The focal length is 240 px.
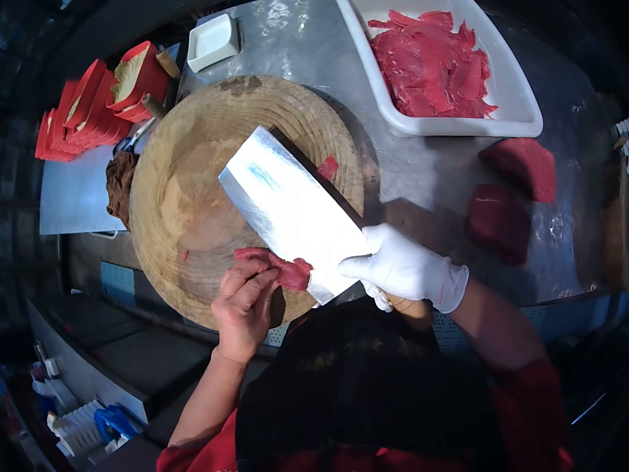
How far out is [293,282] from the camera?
291mm

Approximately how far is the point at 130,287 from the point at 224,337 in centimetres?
165.6

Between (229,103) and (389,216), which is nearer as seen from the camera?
(229,103)

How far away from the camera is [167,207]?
34.1cm

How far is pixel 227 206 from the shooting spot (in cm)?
32.6

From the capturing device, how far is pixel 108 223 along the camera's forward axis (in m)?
0.48

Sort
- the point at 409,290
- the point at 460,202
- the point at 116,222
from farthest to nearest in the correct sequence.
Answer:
1. the point at 116,222
2. the point at 460,202
3. the point at 409,290

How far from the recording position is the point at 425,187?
394 millimetres

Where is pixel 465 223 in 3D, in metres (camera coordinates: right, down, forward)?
(0.275, -0.023, 0.376)

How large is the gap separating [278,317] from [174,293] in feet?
0.59

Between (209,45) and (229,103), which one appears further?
(209,45)

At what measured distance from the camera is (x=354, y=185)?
303 millimetres

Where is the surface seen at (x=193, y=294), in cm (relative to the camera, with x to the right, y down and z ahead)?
(-18.6, 9.2, 33.5)

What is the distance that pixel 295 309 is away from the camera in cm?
31.7

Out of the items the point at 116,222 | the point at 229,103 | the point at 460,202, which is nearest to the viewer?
the point at 229,103

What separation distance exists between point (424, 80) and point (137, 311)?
1943 millimetres

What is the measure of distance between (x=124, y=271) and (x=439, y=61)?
200.1cm

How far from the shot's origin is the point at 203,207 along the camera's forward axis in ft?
1.09

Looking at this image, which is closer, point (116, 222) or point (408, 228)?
point (408, 228)

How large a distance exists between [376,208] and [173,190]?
34.4 centimetres

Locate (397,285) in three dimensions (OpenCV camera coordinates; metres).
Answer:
(0.086, 0.050, 0.235)

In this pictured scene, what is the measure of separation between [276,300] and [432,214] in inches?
11.84

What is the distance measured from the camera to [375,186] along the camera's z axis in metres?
0.41
